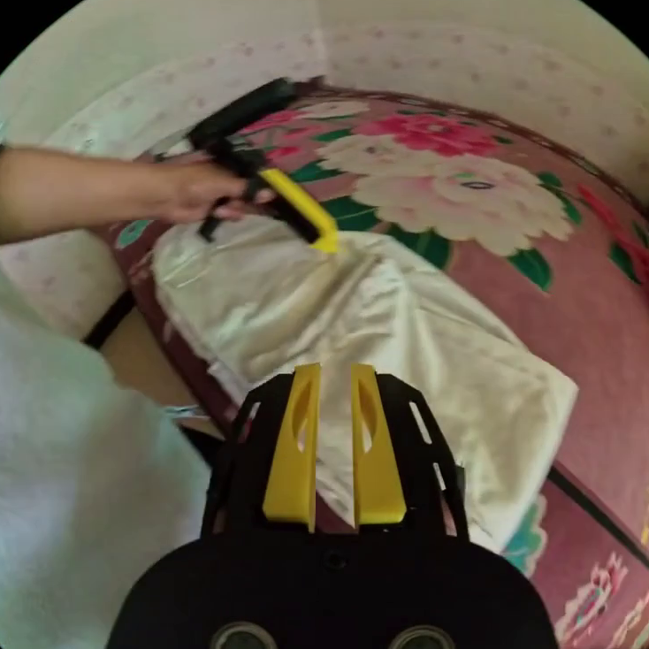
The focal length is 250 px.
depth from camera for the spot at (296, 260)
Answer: 47.1 cm
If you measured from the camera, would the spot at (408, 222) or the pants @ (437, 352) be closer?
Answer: the pants @ (437, 352)
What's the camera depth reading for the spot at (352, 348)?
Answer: 35.3 cm
